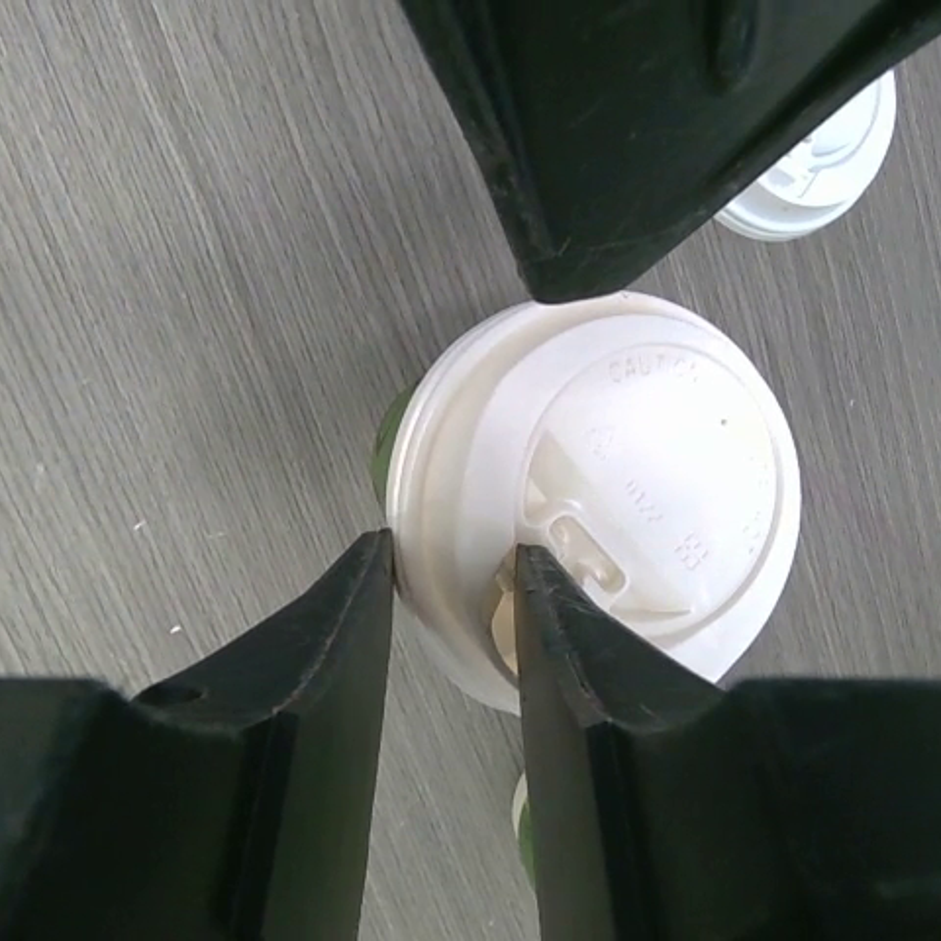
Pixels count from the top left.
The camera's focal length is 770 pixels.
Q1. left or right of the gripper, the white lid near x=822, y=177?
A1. right

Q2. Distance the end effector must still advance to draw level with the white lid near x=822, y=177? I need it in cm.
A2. 16.7

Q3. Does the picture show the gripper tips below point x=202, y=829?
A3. no

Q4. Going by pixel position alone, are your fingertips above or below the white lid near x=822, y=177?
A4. below

